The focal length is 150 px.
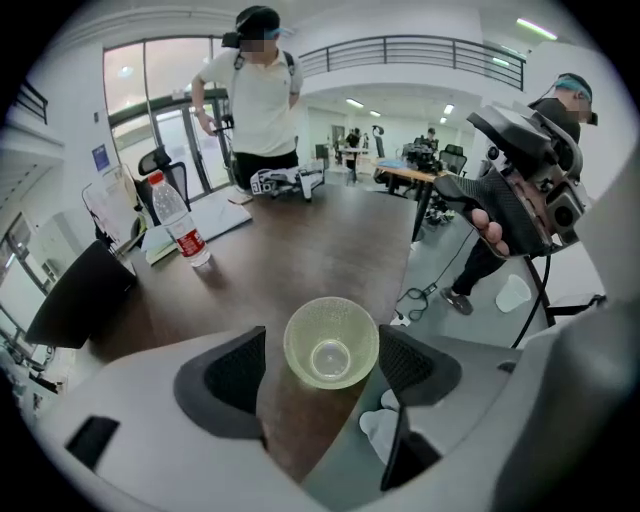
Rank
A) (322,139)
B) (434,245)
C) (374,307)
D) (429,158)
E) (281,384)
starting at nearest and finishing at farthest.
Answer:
1. (281,384)
2. (374,307)
3. (429,158)
4. (434,245)
5. (322,139)

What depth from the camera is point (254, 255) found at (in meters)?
0.331

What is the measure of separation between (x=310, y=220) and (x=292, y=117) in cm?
68.8

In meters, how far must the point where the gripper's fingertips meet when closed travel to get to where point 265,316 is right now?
0.157

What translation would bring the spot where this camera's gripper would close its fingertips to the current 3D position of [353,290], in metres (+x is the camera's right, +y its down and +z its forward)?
(0.045, 0.012, 0.146)

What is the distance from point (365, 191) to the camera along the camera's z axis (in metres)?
0.617

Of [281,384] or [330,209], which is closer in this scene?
[281,384]

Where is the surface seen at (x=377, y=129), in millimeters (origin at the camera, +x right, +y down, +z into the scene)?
(819, -1861, 1824)

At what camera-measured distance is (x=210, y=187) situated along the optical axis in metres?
3.129

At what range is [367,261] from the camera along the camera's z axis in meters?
0.306

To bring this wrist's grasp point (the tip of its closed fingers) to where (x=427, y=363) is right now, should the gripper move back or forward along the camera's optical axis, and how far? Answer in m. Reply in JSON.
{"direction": "back", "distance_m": 0.065}

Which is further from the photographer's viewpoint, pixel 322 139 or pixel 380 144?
pixel 322 139

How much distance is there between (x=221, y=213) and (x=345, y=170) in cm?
421.0

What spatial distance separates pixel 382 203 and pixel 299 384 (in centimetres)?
56.3

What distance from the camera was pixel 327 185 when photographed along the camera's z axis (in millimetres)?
681

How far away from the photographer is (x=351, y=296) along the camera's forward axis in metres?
0.247

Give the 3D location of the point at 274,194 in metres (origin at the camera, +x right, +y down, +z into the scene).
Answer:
(-0.200, -0.243, 0.586)

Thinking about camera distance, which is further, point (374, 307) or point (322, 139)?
point (322, 139)

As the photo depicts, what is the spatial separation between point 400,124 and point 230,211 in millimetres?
5532

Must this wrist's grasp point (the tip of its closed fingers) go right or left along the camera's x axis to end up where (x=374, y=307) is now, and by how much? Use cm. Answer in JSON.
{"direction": "right", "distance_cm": 7.5}

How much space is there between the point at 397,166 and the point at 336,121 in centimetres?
489.8

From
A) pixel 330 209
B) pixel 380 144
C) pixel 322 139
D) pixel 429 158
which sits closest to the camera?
pixel 330 209

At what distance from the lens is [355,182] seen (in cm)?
360.1

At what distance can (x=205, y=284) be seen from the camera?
268mm

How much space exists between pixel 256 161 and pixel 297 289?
783mm

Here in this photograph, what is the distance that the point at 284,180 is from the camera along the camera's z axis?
1.751 feet

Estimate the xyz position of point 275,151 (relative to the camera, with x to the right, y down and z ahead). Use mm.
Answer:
(-254, -546, 702)
